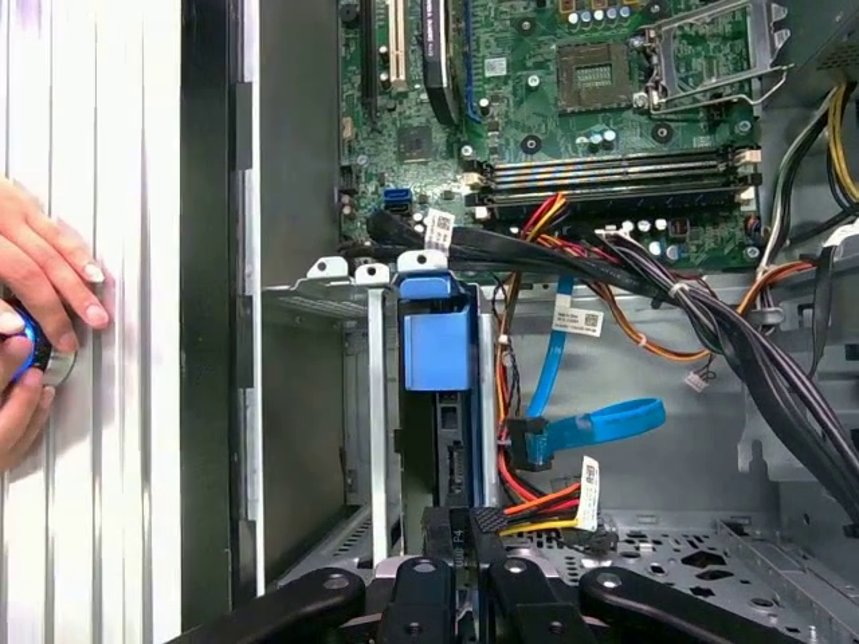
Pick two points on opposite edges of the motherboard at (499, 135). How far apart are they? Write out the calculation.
Real span ~ 24.5 cm
Edges: (341, 135), (757, 135)
Apparent span = 757 - 341 = 416 px
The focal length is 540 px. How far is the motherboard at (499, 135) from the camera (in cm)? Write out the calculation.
Distance from the camera = focal length * real span / apparent span = 540 * 24.5 / 416 = 31.8 cm
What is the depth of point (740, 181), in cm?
28.4
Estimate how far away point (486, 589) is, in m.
0.115
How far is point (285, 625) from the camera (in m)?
0.094
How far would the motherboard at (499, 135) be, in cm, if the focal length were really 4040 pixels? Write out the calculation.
Distance from the camera = focal length * real span / apparent span = 4040 * 24.5 / 416 = 237.9 cm
